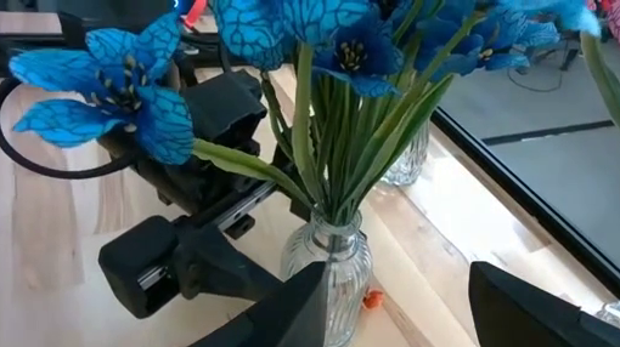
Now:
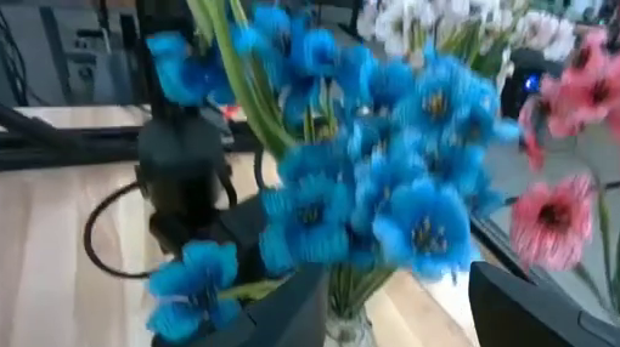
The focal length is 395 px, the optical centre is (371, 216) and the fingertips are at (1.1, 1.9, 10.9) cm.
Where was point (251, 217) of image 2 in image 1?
[213, 104]
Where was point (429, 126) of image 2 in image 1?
out of view
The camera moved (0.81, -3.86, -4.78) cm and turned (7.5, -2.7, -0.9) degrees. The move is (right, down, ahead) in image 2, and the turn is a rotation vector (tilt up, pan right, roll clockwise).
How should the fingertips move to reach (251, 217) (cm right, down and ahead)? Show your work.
In image 1: (213, 104)
Lens distortion: small
Without the rotation = (213, 104) rotated by (-7.5, 2.7, 0.9) degrees = (240, 157)
Parallax in y = 157 - 217 = -60 px
Pixels from centre = 157 - 216 = -59 px
Depth = (focal length × move down - pixels from centre × move ahead) / parallax = (395 × (-3.86) - (-59) × (-4.78)) / (-60) = (-1524.7 - 282.02) / (-60) = -1806.72 / (-60) = 30.1 cm
Right of the camera = (x - centre x) × depth / focal length = (251 - 371) × 30.1 / 395 = -9.1 cm
Down from the camera = (y - centre y) × depth / focal length = (217 - 216) × 30.1 / 395 = 0.1 cm
From the fingertips = (right, down, depth) - fingertips = (-9.1, 0.1, 30.1) - (1.1, 1.9, 10.9) = (-10.2, -1.8, 19.2) cm
Between the fingers? no
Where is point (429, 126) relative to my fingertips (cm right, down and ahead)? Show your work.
In image 1: out of view, so can't triangulate
Estimated depth ≈ 15.2 cm
Right of the camera = (x - centre x) × depth / focal length = (429 - 371) × 15.2 / 395 = 2.2 cm
Down from the camera = (y - centre y) × depth / focal length = (126 - 216) × 15.2 / 395 = -3.5 cm
From the fingertips = (right, down, depth) - fingertips = (2.2, -3.5, 15.2) - (1.1, 1.9, 10.9) = (1.1, -5.4, 4.3) cm
Between the fingers? no
